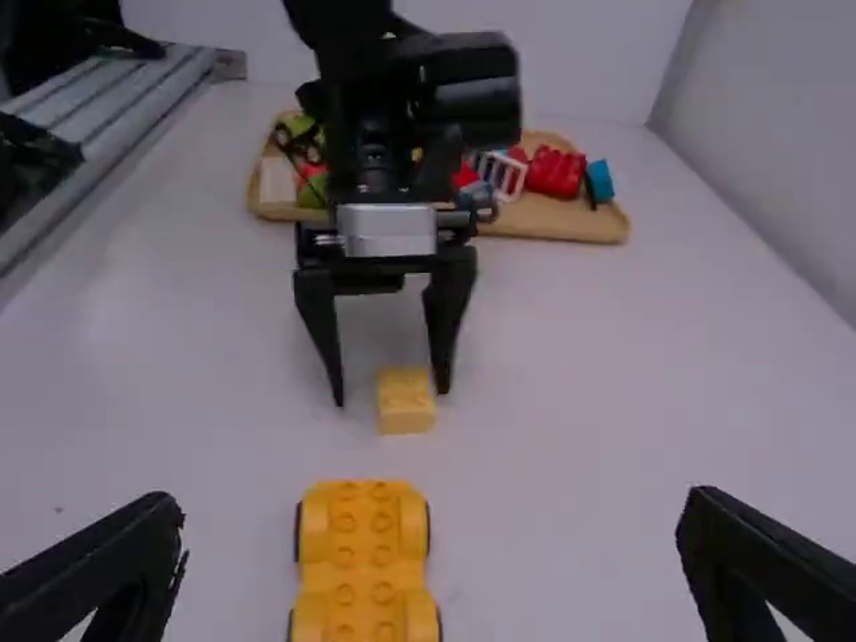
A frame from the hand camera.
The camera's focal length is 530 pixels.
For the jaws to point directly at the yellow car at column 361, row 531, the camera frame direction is down.
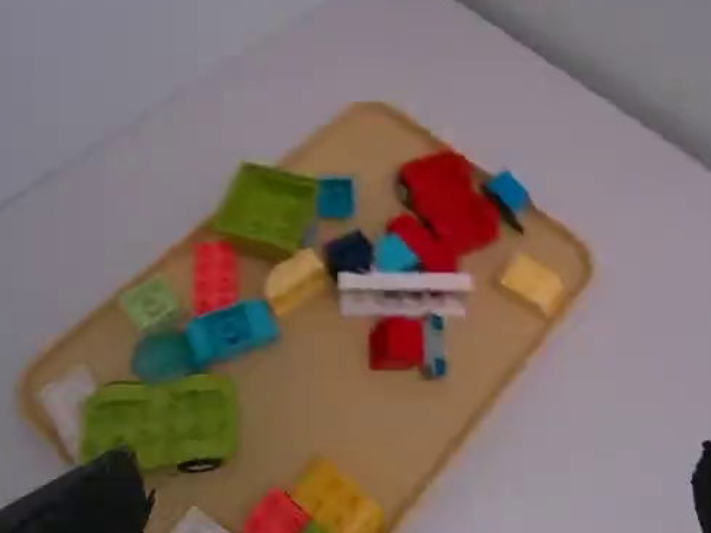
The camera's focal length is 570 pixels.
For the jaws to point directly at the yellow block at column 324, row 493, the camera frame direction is down.
